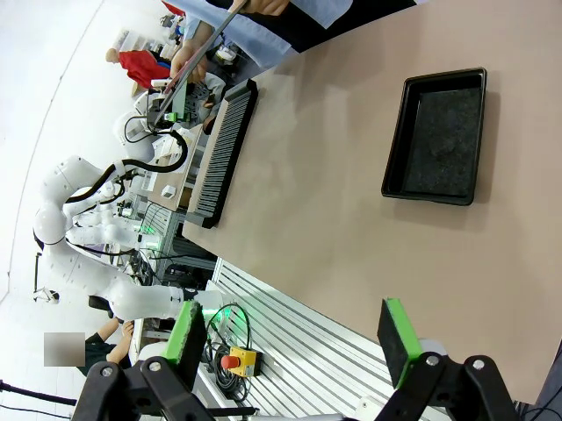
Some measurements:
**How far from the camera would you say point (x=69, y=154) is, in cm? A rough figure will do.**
375 centimeters, roughly.

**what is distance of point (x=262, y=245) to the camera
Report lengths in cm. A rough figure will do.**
I'd say 70 centimeters.

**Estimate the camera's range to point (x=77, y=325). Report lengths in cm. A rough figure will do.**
Looks like 396 centimeters.

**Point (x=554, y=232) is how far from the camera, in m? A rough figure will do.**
I'd say 0.24 meters.

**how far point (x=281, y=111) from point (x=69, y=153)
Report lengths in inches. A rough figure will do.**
About 169 inches.

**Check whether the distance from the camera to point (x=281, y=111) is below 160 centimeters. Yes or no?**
yes

